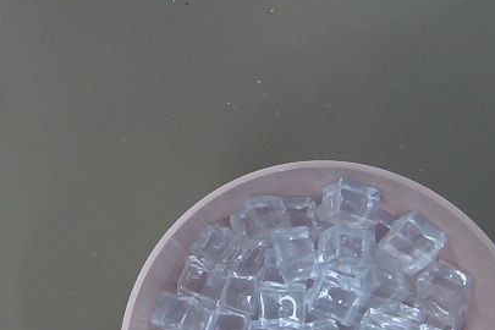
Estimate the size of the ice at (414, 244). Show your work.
True size: about 2.8 cm
Opposite edges: (391, 225), (434, 260)
Apparent size = sqrt((434 - 391)^2 + (260 - 225)^2) = 55 px
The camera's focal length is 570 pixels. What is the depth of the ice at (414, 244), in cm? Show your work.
Distance from the camera = focal length * true size / apparent size = 570 * 2.8 / 55 = 29.0 cm
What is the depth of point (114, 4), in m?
0.395
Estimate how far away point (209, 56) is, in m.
0.386
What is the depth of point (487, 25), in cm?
37.1
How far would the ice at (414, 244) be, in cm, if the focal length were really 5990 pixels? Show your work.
Distance from the camera = focal length * true size / apparent size = 5990 * 2.8 / 55 = 304.9 cm
